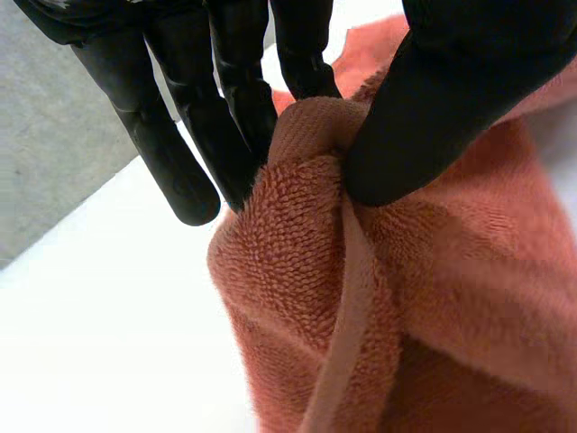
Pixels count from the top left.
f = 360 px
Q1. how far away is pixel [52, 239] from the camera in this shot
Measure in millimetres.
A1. 548 millimetres

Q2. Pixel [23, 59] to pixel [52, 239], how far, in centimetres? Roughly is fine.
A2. 29 centimetres

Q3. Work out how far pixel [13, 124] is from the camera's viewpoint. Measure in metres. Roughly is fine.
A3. 0.56 metres

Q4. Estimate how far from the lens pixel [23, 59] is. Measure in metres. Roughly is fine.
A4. 0.55 metres

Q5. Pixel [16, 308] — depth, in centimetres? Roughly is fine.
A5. 40 centimetres

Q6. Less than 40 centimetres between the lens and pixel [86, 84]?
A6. no

